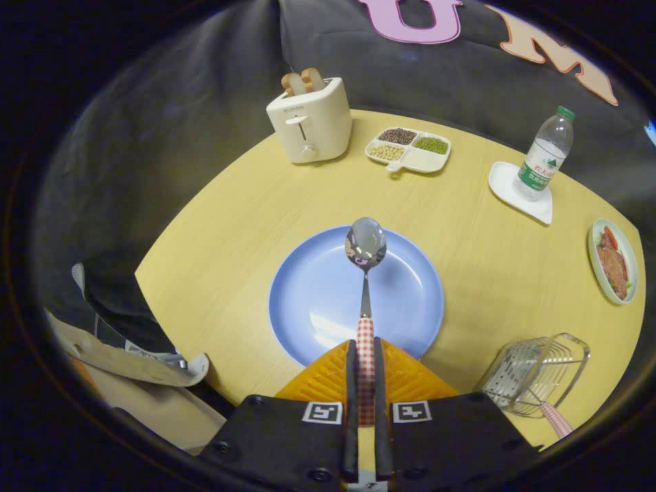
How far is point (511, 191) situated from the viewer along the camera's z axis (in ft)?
0.95

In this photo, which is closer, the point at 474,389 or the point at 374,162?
the point at 474,389

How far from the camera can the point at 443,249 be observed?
0.28m

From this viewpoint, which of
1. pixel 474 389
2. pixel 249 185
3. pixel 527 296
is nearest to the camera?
pixel 474 389

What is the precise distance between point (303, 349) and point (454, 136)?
0.56 metres

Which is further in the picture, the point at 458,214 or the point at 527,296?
the point at 458,214

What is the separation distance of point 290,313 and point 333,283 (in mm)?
70

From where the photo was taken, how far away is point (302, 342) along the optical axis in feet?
0.78

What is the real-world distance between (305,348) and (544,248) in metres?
0.39

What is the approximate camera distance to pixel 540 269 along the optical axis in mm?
215

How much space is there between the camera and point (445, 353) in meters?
0.21

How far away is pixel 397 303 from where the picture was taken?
24.4 cm

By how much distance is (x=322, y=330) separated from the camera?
0.814 feet

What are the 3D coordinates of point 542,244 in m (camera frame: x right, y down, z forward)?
(0.332, -0.007, 0.230)

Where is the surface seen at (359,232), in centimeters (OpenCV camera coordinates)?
(2.7, -1.4, 19.5)

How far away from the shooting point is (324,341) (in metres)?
0.24

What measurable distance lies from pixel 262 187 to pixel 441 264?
367 mm

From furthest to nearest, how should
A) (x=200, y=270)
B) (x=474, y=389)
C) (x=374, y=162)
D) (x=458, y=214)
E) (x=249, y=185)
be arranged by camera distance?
(x=249, y=185), (x=374, y=162), (x=200, y=270), (x=458, y=214), (x=474, y=389)

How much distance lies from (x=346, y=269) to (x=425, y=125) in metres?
0.46

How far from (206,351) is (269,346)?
0.12m

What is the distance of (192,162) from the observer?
2.073ft

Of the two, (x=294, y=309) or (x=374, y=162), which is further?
(x=374, y=162)

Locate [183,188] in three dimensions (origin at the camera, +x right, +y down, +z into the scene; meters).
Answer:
(-0.518, -0.228, 0.640)
